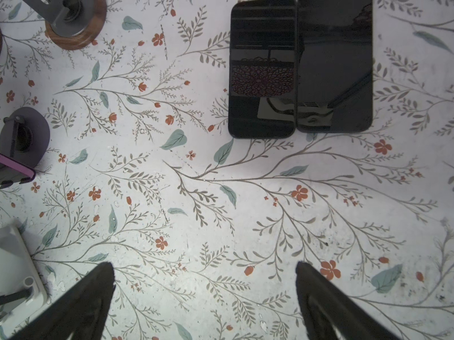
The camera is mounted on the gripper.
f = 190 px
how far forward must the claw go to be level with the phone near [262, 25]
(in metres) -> Looks like 0.196 metres.
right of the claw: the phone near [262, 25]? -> Yes
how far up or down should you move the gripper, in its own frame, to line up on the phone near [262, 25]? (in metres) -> It's 0.123 metres up.
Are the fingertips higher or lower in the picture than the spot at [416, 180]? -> The fingertips are lower in the picture.
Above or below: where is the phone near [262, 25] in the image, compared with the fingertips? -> The phone near [262, 25] appears above the fingertips in the image.
